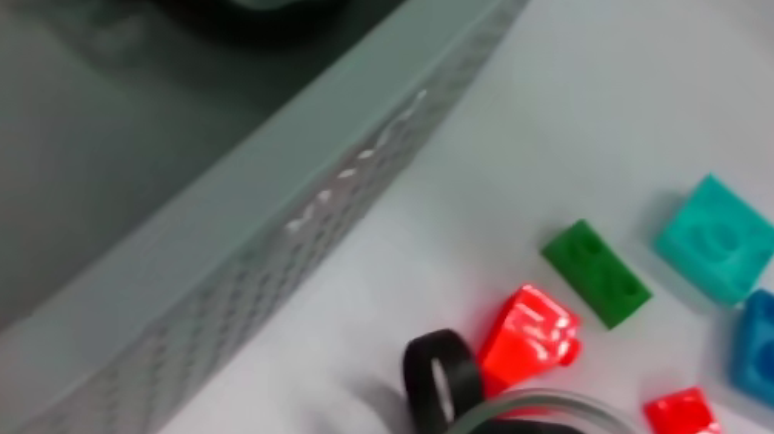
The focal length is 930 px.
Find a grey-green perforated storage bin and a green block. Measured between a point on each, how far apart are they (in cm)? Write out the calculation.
Grey-green perforated storage bin: at (80, 194), depth ~ 27.9 cm
Green block: at (577, 253), depth ~ 29.3 cm
Difference across the image ~ 15.3 cm
Depth difference = 29.3 - 27.9 = 1.4 cm
Distance = sqrt(difference across the image**2 + depth difference**2) = sqrt(15.3**2 + 1.4**2) = 15.4 cm
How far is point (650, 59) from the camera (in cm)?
35.2
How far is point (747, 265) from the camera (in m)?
0.30
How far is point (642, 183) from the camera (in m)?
0.32
